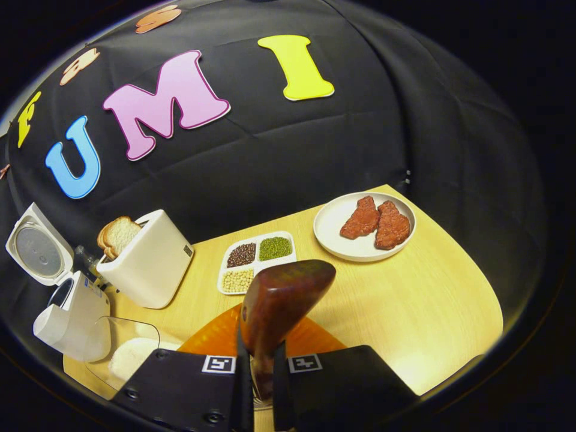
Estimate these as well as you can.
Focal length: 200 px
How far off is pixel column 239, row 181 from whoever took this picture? 52.8 centimeters
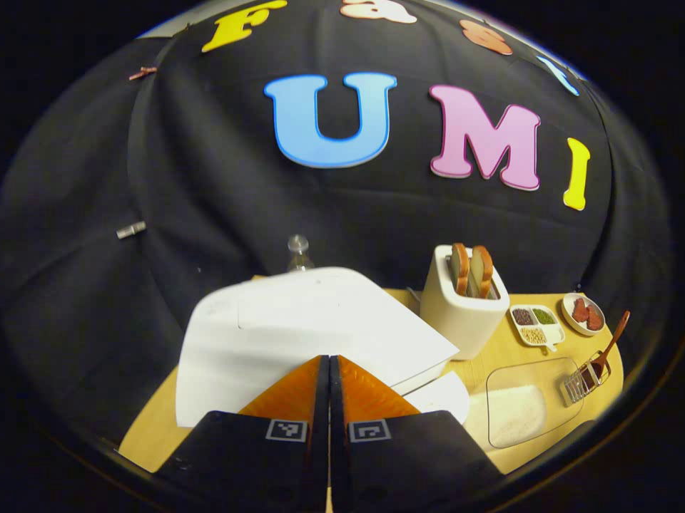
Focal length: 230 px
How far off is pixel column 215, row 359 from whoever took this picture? 15.5 centimeters
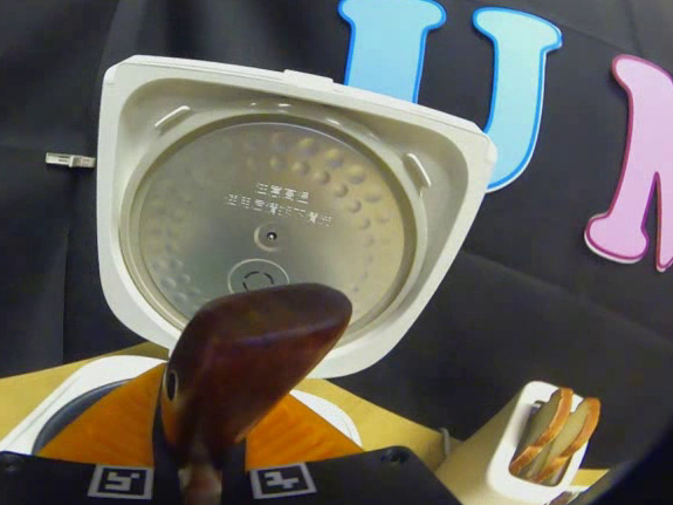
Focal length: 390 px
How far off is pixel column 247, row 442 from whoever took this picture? 9.1 centimeters
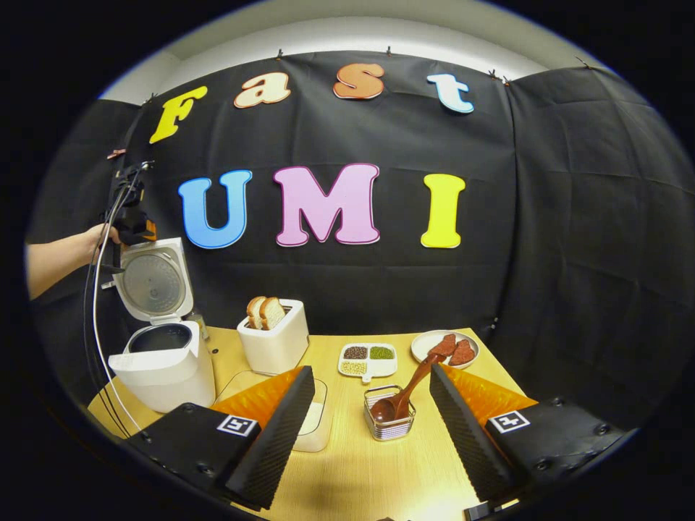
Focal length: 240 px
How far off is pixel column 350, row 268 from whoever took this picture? 79.5 centimeters
